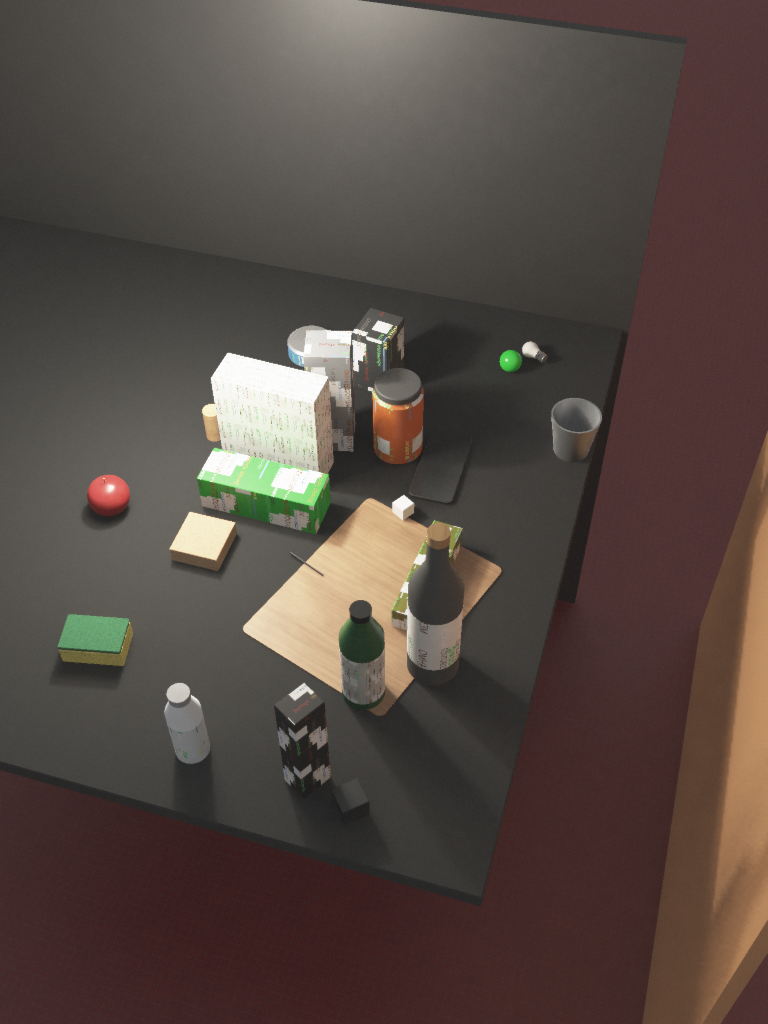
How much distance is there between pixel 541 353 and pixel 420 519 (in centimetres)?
44.0

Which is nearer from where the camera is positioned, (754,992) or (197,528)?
(197,528)

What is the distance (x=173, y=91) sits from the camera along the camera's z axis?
6.861ft

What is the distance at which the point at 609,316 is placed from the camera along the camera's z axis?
217.9cm

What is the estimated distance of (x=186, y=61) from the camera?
203.8cm

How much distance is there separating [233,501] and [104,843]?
98.0cm

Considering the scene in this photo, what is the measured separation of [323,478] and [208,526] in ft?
0.648

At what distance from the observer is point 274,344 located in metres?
2.171

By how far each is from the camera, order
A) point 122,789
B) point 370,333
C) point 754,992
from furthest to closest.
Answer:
point 754,992, point 370,333, point 122,789

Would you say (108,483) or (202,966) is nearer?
(108,483)

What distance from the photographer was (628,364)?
3.411 m

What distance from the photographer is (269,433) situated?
73.73 inches

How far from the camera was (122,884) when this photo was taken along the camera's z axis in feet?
7.836

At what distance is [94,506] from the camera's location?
186.2cm

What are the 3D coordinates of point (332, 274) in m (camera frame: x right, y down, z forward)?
(-0.102, -0.469, 2.299)

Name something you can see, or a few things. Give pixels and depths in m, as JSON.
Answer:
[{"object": "jar", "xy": [398, 415], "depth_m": 1.874}]

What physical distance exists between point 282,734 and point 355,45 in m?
1.147

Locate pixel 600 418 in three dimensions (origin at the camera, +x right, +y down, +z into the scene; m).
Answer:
(0.357, -0.154, 1.921)
